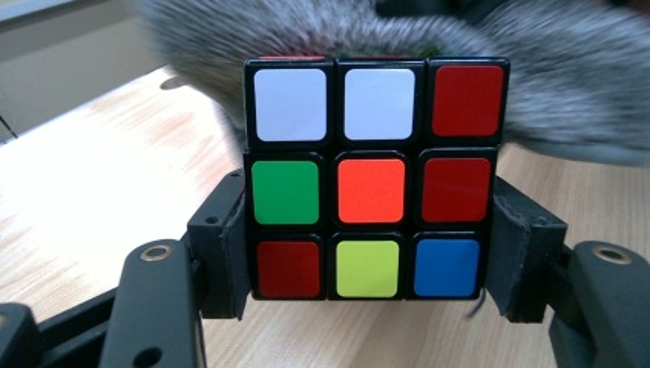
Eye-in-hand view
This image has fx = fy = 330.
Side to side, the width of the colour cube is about 6.0 cm.
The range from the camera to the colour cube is 7.8 cm.
